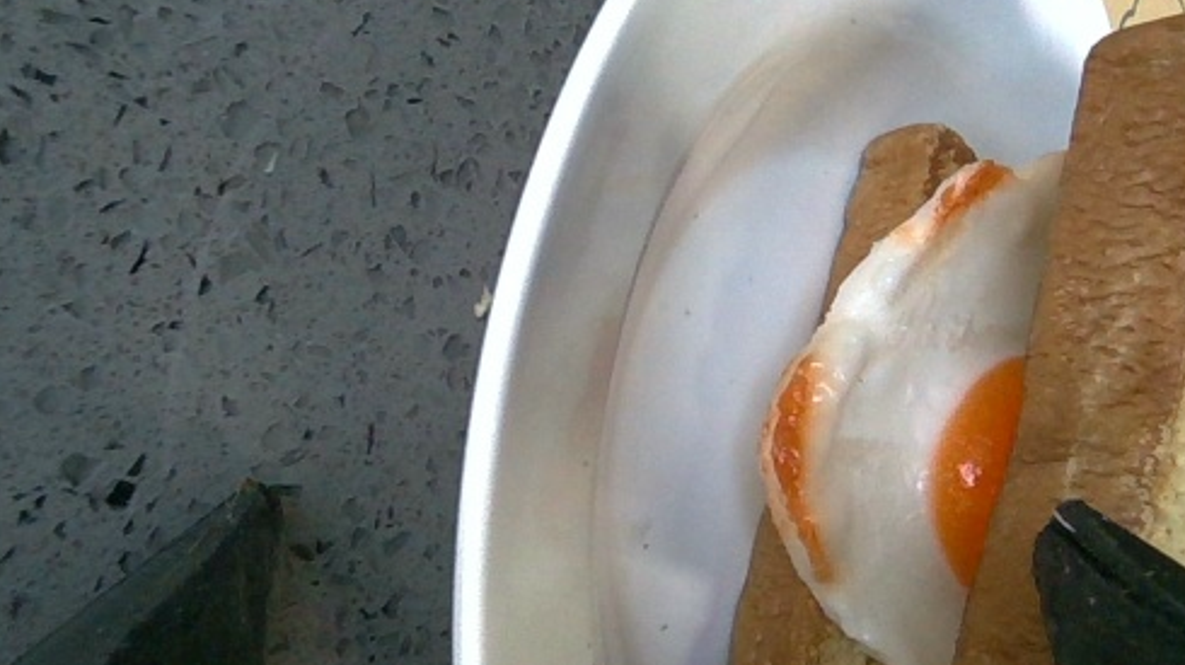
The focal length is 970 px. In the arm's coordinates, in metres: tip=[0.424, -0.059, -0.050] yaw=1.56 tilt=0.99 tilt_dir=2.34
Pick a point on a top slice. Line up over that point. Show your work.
Top slice: pixel (1176, 363)
Going straight down, the gripper lands at: (588, 524)
Gap right in the picture ~ 0.052 m
Gap up in the picture ~ 0.020 m
Picture right, in the arm's axes = (cos(yaw), sin(yaw)) = (cos(1.56), sin(1.56)) = (0.011, 1.000)
Picture up, in the arm's axes = (-sin(yaw), cos(yaw)) = (-1.000, 0.011)
Move = gap right * picture right + gap up * picture up = 0.052 * (0.011, 1.000) + 0.020 * (-1.000, 0.011) = (-0.019, 0.052) m
New position = tip + move = (0.424, -0.059) + (-0.019, 0.052) = (0.405, -0.007) m
Length of the move = sqrt((-0.019)**2 + 0.052**2) = 0.055 m
Lined up already (within 0.02 m)? 0.055 >= 0.02, so no
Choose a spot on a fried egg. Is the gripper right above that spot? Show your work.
Fried egg: pixel (883, 463)
Going straight down, the gripper lands at: (588, 524)
Gap right in the picture ~ 0.053 m
Gap up in the picture ~ 0.007 m
Picture right, in the arm's axes = (cos(yaw), sin(yaw)) = (cos(1.56), sin(1.56)) = (0.011, 1.000)
Picture up, in the arm's axes = (-sin(yaw), cos(yaw)) = (-1.000, 0.011)
Move = gap right * picture right + gap up * picture up = 0.053 * (0.011, 1.000) + 0.007 * (-1.000, 0.011) = (-0.006, 0.053) m
New position = tip + move = (0.424, -0.059) + (-0.006, 0.053) = (0.418, -0.006) m
Length of the move = sqrt((-0.006)**2 + 0.053**2) = 0.053 m
Lined up (within 0.02 m)? 0.053 >= 0.02, so no
